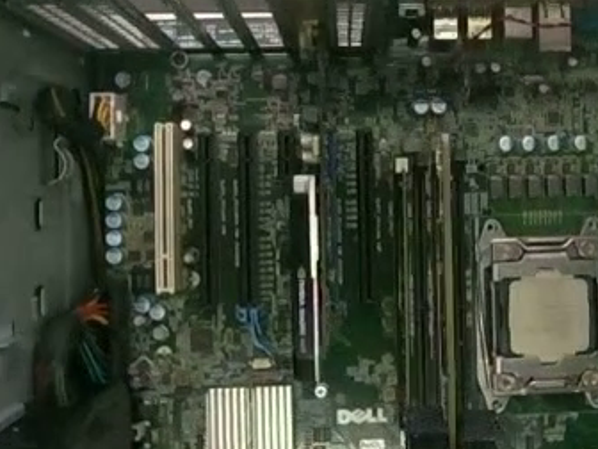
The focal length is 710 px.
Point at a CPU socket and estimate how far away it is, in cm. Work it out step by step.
Position in the image: (547, 337)
Edges: (545, 238), (550, 392)
Apparent size = √((550 − 545)² + (392 − 238)²) = 154 px
Actual size ≈ 8.2 cm
Distance = focal length × actual size / apparent size = 710 × 8.2 / 154 = 37.8 cm
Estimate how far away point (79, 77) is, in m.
0.350
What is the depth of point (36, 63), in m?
0.303
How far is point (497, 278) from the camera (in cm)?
37.3
